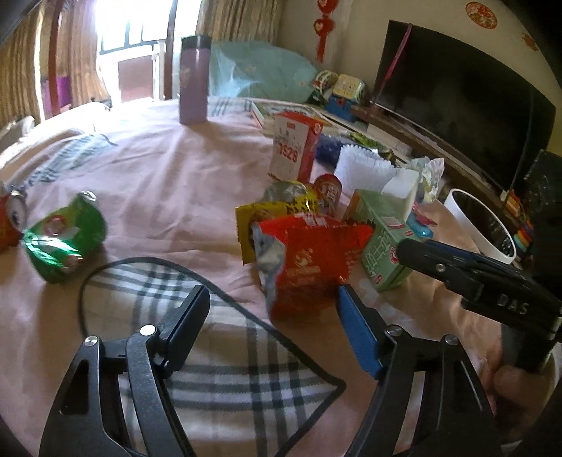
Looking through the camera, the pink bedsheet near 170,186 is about 22 cm away.
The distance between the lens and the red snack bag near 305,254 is 12 cm.
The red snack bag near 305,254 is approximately 7 cm in width.
